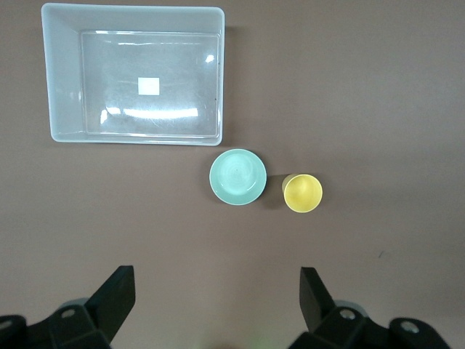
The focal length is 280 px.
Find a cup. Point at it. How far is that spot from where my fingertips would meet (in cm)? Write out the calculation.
Where the fingertips would meet: pixel (217, 284), depth ≈ 16.4 cm
Cup: pixel (301, 193), depth ≈ 59.9 cm
Ahead = object depth − fingertip depth = 59.9 − 16.4 = 43.5 cm
Right of the fingertips ≈ 15.3 cm
Down from the fingertips ≈ -2.8 cm
Distance = √(ahead² + right² + down²) = √(43.5² + 15.3² + (-2.8)²) = 46.2 cm
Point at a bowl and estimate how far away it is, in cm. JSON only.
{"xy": [237, 177], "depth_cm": 63.6}
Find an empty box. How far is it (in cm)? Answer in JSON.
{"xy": [62, 87], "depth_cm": 54.3}
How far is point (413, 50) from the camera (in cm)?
59.2
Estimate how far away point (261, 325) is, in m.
0.695
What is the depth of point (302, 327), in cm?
69.6
